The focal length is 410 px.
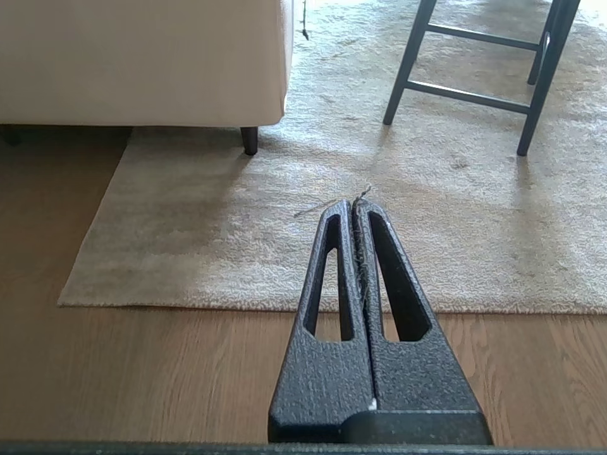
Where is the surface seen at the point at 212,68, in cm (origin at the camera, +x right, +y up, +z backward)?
(-17.9, 31.4, -81.5)

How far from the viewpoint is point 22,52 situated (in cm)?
80.4

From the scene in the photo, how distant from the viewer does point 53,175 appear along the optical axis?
1044 millimetres

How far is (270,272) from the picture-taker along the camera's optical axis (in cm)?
85.0

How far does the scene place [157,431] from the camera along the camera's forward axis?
67.5 cm

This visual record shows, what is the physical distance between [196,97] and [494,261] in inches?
28.45

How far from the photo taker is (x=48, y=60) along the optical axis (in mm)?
814

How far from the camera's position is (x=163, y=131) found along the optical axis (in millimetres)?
1124

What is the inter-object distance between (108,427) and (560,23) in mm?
1166

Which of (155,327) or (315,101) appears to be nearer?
(155,327)

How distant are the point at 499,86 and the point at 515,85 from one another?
50 millimetres

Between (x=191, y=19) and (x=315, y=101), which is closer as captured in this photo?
(x=191, y=19)

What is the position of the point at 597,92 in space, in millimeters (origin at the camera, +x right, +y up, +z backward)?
(914, 419, -1225)

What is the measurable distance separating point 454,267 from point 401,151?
0.37 metres

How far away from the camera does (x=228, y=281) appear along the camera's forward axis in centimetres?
83.9

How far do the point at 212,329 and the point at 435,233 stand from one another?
0.52m

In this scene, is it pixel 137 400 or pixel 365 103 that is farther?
pixel 365 103

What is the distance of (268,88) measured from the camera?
0.85m

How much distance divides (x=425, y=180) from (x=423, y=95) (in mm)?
357

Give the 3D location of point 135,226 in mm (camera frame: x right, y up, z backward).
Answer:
(-376, 2, -931)

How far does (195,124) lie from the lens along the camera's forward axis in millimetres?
925
